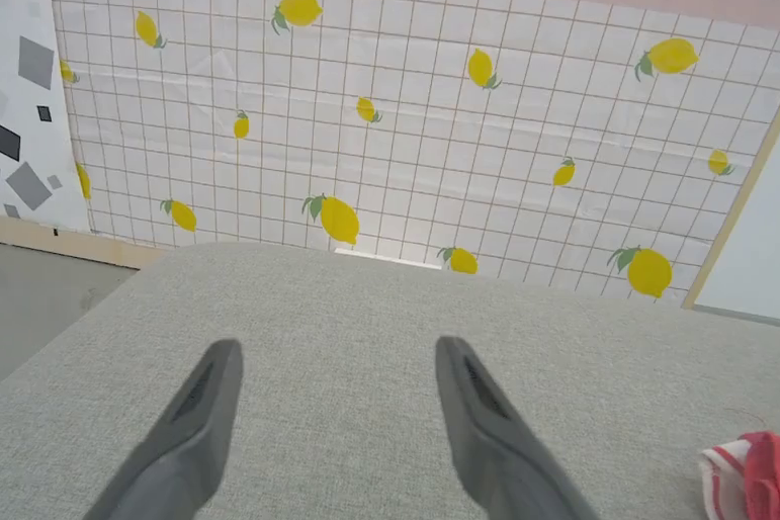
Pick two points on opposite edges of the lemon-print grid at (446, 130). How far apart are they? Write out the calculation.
Actual size: about 123.7 cm
Edges: (69, 90), (749, 163)
Size in the image = sqrt((749 - 69)^2 + (163 - 90)^2) = 684 px
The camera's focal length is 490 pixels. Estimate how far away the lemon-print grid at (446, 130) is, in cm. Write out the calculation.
Depth = focal length * actual size / size in the image = 490 * 123.7 / 684 = 88.6 cm
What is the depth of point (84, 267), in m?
1.188
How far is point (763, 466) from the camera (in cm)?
21.3
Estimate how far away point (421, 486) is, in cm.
24.8
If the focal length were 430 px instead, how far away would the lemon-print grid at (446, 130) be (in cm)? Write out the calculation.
Depth = focal length * actual size / size in the image = 430 * 123.7 / 684 = 77.8 cm
